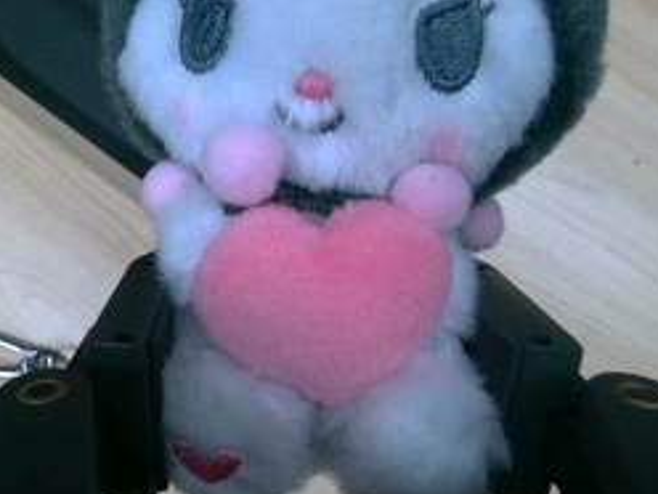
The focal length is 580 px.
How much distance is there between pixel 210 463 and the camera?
0.257ft

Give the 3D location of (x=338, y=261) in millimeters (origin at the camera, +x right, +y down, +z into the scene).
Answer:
(1, 2, 77)

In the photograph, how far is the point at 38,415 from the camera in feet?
0.204

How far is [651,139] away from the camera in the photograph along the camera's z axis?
32.2 centimetres

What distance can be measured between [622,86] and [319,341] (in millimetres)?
306

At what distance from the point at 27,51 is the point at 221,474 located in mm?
310

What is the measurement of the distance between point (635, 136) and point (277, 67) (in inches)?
11.58

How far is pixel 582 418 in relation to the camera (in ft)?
0.236

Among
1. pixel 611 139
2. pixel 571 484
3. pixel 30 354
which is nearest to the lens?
pixel 571 484

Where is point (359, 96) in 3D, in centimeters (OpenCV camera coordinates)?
(0.4, -2.0, 8.1)

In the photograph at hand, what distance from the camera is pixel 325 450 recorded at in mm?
80

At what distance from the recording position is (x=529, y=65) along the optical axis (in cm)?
8.2

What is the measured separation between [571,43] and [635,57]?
282 millimetres

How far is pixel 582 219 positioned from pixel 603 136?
4.4cm

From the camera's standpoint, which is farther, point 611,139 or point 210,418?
point 611,139

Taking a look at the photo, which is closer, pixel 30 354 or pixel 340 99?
pixel 340 99

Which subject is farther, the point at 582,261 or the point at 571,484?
the point at 582,261

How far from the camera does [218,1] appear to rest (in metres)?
0.078

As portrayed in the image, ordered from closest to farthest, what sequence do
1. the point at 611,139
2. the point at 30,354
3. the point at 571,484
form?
the point at 571,484 < the point at 30,354 < the point at 611,139

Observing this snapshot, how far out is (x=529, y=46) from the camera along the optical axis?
8.1cm

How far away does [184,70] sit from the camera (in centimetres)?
8.1

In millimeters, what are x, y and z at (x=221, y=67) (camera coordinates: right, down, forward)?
(-15, -25, 80)
